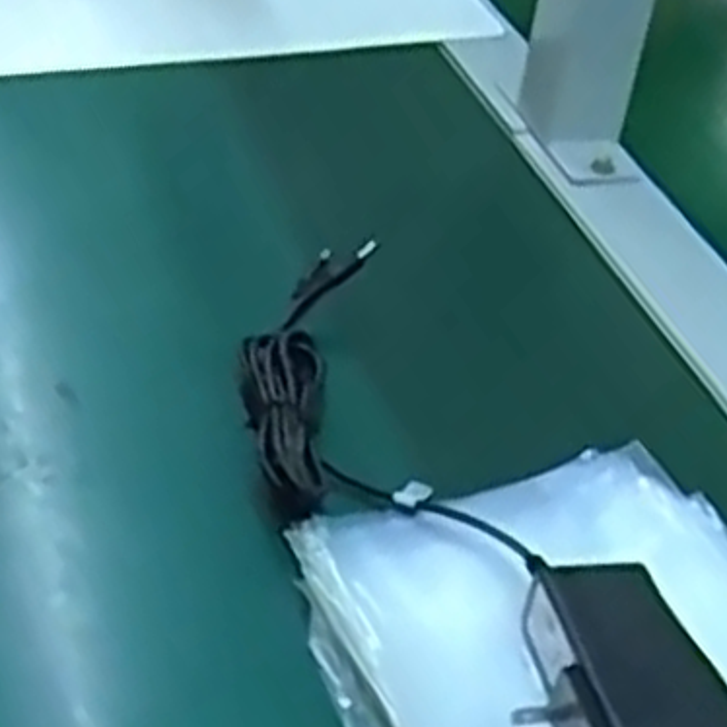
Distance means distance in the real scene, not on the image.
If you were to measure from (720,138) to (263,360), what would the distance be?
202.7 centimetres

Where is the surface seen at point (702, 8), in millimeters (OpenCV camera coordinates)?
(524, -550, 2165)

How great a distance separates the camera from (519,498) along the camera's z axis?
0.496 m

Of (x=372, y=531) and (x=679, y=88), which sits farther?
(x=679, y=88)

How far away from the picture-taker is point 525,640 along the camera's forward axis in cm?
44.5

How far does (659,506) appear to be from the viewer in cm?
50.2

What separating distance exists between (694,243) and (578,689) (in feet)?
1.037

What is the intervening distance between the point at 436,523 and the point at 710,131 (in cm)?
206.6

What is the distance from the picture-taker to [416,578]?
0.457 metres

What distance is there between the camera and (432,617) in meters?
0.445

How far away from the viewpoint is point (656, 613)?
0.431 m

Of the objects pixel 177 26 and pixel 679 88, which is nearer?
pixel 177 26

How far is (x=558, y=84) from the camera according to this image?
68.2cm

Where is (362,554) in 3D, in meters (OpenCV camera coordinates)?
(-0.001, 0.062, 0.459)

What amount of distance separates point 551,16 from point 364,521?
0.318 metres

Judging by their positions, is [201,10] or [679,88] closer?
[201,10]

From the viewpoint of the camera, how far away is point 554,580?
43.6 cm

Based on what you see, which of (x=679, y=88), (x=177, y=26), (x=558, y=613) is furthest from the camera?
(x=679, y=88)

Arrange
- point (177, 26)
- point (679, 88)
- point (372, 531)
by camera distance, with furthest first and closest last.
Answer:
point (679, 88)
point (177, 26)
point (372, 531)

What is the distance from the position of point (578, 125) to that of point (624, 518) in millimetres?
258

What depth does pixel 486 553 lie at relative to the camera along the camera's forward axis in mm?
476

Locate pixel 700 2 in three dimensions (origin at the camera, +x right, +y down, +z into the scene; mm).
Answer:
(520, -558, 2159)

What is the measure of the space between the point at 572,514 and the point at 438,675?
91 mm
